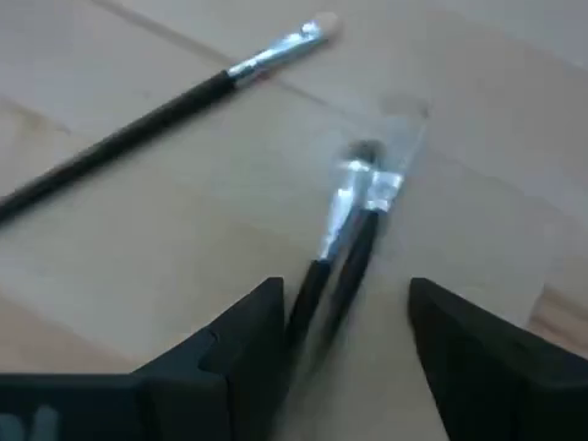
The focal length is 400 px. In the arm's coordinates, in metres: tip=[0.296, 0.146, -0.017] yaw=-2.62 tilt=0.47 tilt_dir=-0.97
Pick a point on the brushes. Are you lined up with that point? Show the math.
Brushes: at (359, 249)
Spot straight below the gripper: (347, 289)
Error right in the image: about 0.003 m
Error up in the image: about 0.011 m
Image right, in the arm's axes = (cos(yaw), sin(yaw)) = (cos(-2.62), sin(-2.62)) = (-0.867, -0.498)
Image up, in the arm's axes = (-sin(yaw), cos(yaw)) = (0.498, -0.867)
Move = error right * image right + error up * image up = 0.003 * (-0.867, -0.498) + 0.011 * (0.498, -0.867) = (0.003, -0.011) m
Goal = tip + move = (0.296, 0.146) + (0.003, -0.011) = (0.299, 0.135) m
Length of the move = sqrt(0.003^2 + (-0.011)^2) = 0.011 m
Lined up (within 0.02 m)? 0.011 < 0.02, so yes
